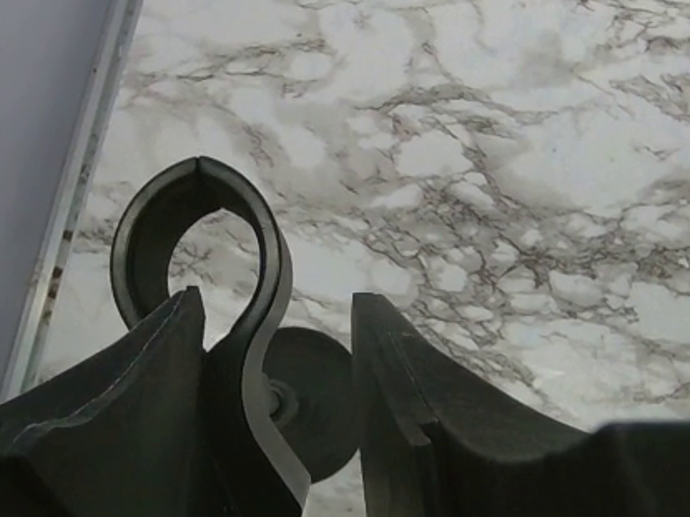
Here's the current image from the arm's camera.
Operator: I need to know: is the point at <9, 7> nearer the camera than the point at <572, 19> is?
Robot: Yes
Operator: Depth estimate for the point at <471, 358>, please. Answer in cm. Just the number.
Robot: 48.0
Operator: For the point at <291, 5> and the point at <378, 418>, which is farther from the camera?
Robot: point at <291, 5>
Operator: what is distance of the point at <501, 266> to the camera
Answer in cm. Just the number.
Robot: 49.4
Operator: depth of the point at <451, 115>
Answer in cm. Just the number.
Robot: 52.1
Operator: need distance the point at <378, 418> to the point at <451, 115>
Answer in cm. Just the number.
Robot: 45.5
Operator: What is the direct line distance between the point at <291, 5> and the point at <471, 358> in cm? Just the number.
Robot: 32.5
